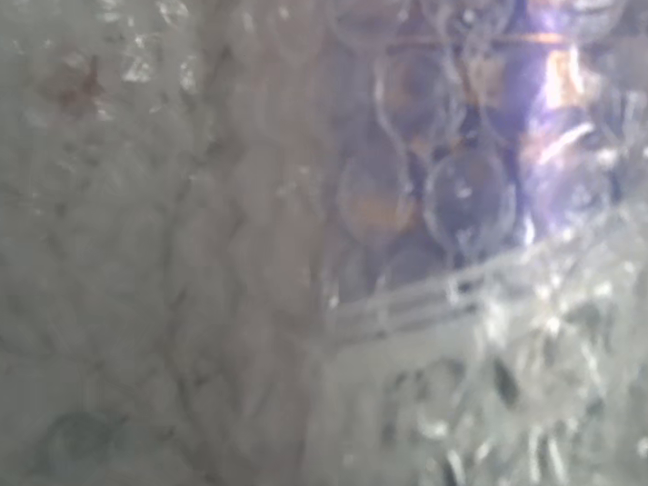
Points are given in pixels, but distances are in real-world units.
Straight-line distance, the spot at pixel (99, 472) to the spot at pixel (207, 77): 6.9 cm.
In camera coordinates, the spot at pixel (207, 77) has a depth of 11.3 cm.
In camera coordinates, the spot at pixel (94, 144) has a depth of 12.1 cm.
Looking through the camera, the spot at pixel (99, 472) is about 13.2 cm away.
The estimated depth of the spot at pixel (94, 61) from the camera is 11.8 cm.
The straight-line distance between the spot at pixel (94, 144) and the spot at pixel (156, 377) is 4.0 cm.
